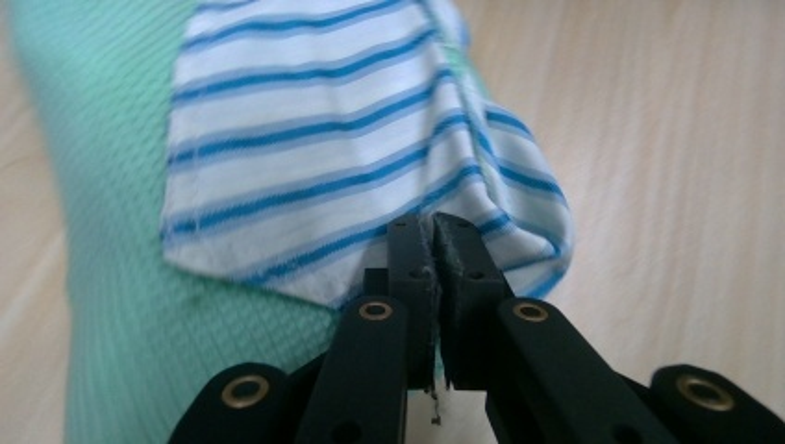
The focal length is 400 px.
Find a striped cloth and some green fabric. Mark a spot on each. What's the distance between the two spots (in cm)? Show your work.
Striped cloth: pixel (339, 132), depth ~ 10.8 cm
Green fabric: pixel (171, 326), depth ~ 10.8 cm
Gap across the image ~ 6.9 cm
Depth gap = 10.8 - 10.8 = 0.0 cm
Straight-line distance = sqrt(gap across the image**2 + depth gap**2) = sqrt(6.9**2 + 0.0**2) = 6.9 cm
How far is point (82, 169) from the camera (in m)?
0.119
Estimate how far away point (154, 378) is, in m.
0.104
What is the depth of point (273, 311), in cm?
9.3
